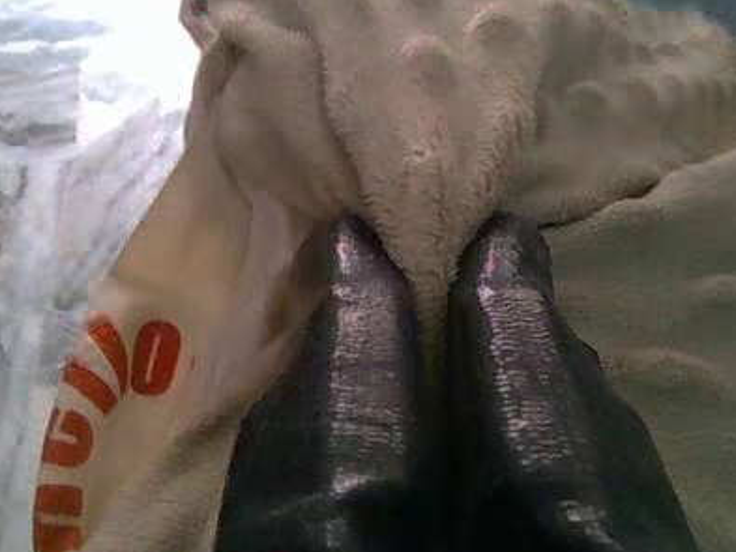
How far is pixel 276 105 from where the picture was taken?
4.21 inches

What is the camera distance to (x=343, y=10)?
0.371 feet

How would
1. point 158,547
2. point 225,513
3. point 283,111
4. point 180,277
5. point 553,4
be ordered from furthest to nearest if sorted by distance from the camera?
point 180,277
point 553,4
point 283,111
point 158,547
point 225,513

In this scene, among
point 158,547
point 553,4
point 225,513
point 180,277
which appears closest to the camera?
point 225,513

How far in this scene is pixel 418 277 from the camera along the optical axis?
0.083 m

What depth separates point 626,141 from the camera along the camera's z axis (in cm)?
13.2

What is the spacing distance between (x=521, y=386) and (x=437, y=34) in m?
0.068

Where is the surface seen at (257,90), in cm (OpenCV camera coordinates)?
(-1.6, -2.7, 11.0)

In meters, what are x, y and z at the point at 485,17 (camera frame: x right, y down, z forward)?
(0.019, -0.041, 0.118)

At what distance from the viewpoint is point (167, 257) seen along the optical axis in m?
0.164

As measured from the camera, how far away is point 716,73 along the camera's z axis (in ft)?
0.525

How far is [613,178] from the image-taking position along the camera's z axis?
0.403 ft

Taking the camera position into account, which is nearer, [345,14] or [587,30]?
[345,14]

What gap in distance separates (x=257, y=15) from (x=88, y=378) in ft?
0.308

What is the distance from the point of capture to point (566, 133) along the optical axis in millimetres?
124

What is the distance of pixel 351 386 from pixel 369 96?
48 mm

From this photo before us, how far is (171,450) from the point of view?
0.096 metres

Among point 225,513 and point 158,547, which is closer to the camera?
point 225,513

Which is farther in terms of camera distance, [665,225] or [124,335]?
[124,335]

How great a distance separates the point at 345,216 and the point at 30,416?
103.0 cm

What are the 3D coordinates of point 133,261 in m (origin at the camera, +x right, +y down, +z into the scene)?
(-0.053, -0.003, 0.172)

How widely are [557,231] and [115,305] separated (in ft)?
0.343
